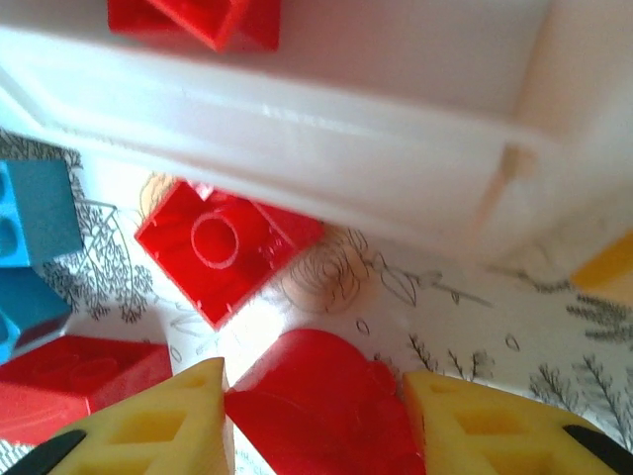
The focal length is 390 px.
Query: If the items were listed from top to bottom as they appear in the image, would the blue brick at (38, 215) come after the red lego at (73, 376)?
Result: no
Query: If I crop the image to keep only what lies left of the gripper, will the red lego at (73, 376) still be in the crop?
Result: yes
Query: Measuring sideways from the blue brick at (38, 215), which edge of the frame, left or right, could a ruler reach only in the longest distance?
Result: right
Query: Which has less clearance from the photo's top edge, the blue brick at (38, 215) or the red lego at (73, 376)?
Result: the blue brick
